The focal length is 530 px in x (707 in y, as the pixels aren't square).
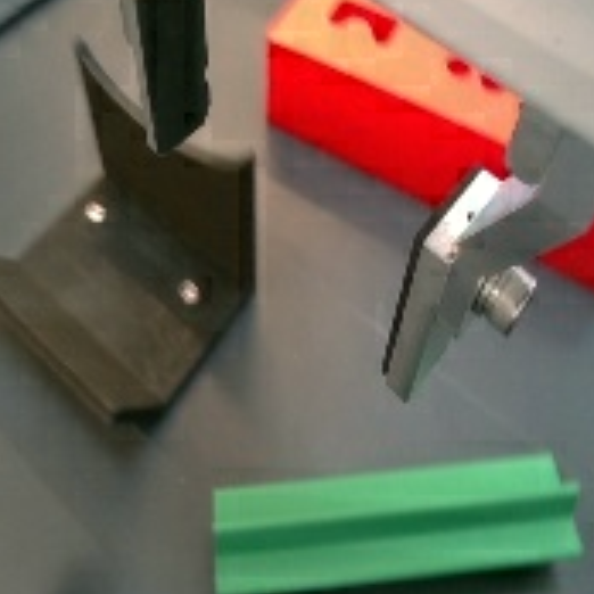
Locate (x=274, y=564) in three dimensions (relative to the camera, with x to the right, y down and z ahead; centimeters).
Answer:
(-0.9, 8.1, 21.1)

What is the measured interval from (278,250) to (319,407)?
0.083m

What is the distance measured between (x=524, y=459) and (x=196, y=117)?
0.178m

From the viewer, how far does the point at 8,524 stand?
0.233 meters

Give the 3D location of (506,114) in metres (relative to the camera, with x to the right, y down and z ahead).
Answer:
(0.117, -0.076, 0.310)

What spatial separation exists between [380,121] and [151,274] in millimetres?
153

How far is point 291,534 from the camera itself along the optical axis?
0.215 metres

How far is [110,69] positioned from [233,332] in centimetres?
20.8

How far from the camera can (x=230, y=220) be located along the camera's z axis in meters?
0.275

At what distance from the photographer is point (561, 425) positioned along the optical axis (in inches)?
10.82

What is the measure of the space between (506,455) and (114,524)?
0.622ft

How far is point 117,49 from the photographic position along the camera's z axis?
0.410 metres

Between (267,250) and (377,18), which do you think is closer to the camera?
(267,250)

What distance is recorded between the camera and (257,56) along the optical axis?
1.354 feet

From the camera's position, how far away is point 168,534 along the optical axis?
23.6cm

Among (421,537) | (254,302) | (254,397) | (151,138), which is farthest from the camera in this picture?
(254,302)

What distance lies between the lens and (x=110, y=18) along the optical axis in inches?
16.89

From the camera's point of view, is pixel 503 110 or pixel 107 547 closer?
pixel 107 547

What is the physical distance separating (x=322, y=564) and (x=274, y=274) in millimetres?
136

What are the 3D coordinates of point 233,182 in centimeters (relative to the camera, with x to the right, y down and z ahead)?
(-3.1, -4.1, 25.8)

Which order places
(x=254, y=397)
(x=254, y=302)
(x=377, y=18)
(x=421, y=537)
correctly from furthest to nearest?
(x=377, y=18) → (x=254, y=302) → (x=254, y=397) → (x=421, y=537)

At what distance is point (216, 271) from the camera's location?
30.1 centimetres
